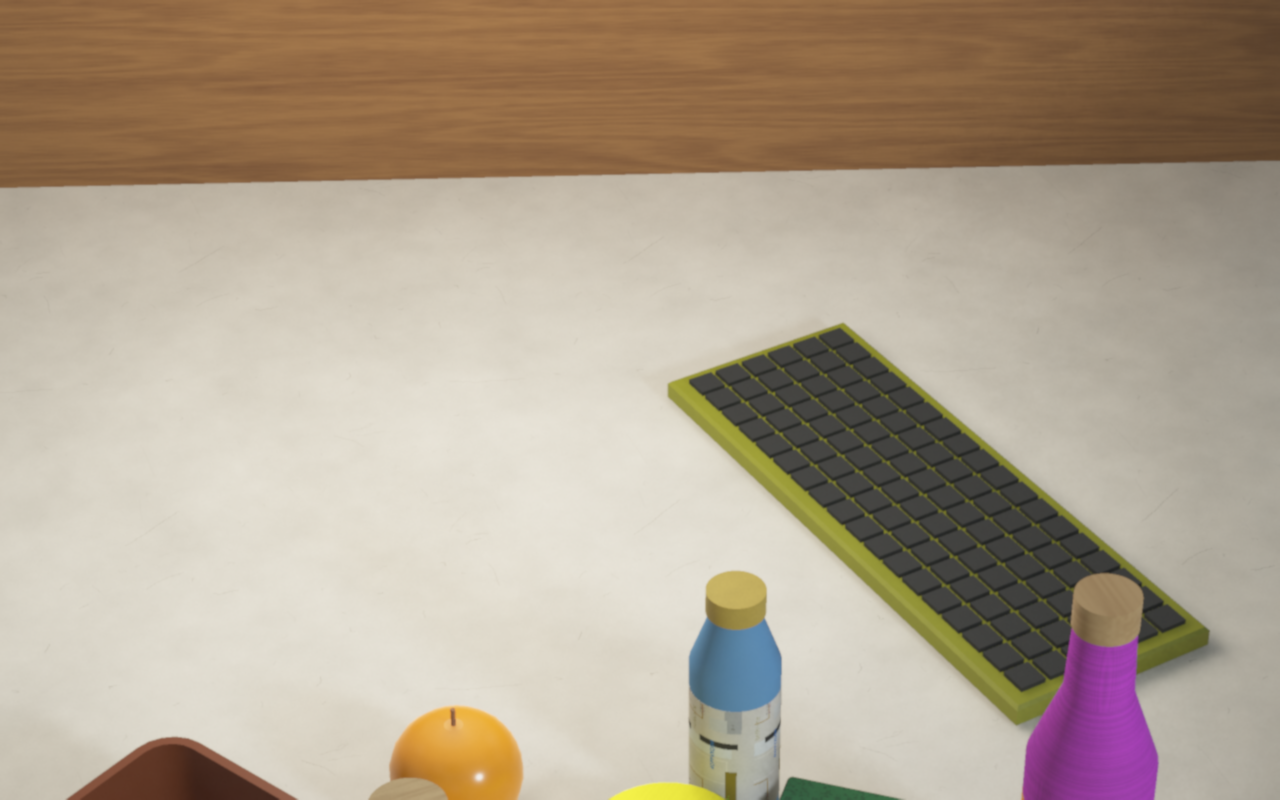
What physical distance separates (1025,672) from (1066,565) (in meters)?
0.098

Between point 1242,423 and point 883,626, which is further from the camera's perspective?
point 1242,423

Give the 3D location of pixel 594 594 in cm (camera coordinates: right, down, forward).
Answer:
(-2.6, 10.9, 166.9)

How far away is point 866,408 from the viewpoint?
1788 millimetres

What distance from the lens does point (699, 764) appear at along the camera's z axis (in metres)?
1.484

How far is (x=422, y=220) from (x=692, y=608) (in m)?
0.454

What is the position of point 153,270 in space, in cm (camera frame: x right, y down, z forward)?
(-32.0, -8.5, 195.4)

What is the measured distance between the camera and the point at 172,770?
1502 mm

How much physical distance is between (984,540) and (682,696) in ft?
0.679

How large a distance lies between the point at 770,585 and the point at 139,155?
612 millimetres

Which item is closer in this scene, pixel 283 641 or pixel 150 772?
pixel 150 772

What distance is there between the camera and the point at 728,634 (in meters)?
1.438

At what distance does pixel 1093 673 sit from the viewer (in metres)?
1.301

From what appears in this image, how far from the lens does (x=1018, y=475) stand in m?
1.734

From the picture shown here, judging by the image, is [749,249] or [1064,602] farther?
[749,249]

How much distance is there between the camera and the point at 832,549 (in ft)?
5.558

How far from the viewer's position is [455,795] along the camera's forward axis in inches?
57.77
